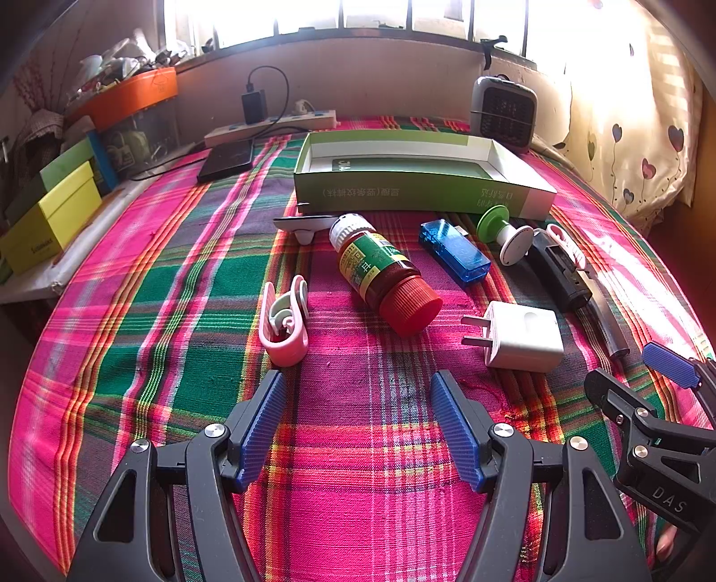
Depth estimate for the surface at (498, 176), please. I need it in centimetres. About 28.4 centimetres from the camera.
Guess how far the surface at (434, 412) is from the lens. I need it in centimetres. 10.8 centimetres from the camera.
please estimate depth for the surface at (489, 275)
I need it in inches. I'd say 6.7 inches.
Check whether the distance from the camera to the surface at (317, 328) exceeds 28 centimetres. no
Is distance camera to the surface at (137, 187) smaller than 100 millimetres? no
